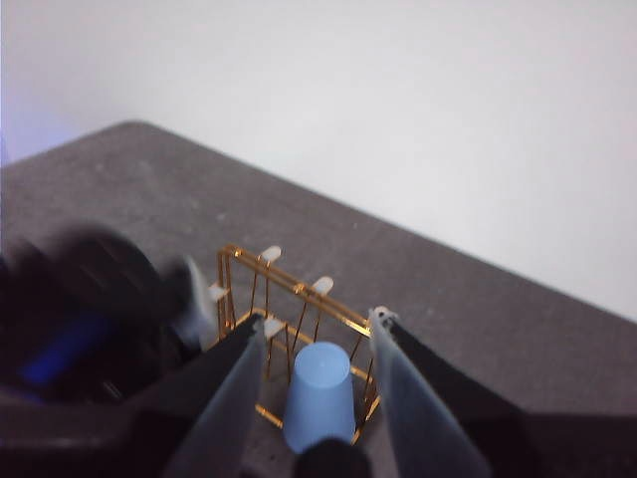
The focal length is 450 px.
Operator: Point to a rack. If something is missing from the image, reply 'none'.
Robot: (298, 290)
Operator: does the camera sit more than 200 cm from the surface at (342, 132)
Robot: no
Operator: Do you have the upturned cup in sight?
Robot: yes
